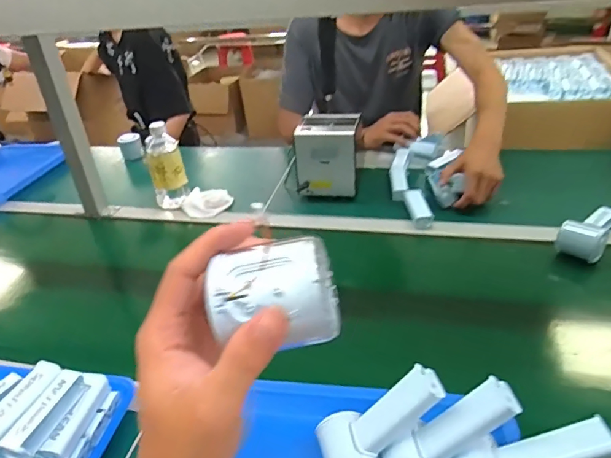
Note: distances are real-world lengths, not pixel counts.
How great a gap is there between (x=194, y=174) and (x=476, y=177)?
0.787 m

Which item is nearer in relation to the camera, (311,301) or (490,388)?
(311,301)

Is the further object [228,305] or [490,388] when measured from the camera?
[490,388]

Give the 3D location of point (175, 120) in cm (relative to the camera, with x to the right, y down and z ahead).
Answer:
(-44.1, -37.0, 159.2)

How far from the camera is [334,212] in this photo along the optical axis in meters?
1.019

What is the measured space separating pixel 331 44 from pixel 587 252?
24.58 inches

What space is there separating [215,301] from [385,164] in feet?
3.193

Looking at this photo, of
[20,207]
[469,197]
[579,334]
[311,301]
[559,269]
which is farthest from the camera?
[579,334]

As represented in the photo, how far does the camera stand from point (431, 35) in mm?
1251

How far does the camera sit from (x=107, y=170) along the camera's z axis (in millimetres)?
1298

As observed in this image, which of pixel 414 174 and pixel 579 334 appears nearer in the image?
pixel 414 174

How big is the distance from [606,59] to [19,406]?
5.313 feet

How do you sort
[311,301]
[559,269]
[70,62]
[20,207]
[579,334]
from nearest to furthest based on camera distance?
1. [311,301]
2. [559,269]
3. [20,207]
4. [579,334]
5. [70,62]

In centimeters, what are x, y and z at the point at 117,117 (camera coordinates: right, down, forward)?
(-84.9, -50.3, 210.3)

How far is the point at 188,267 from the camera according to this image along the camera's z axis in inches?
9.75

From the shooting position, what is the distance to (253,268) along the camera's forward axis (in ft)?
0.780

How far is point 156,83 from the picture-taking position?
1.632m

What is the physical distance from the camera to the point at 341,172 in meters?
0.976

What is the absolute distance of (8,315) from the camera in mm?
1556

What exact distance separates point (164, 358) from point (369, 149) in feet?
3.266

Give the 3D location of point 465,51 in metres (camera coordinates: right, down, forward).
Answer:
(0.383, -0.426, 1.150)

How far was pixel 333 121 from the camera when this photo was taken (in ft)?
3.317

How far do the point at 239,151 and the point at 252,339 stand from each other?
47.40 inches
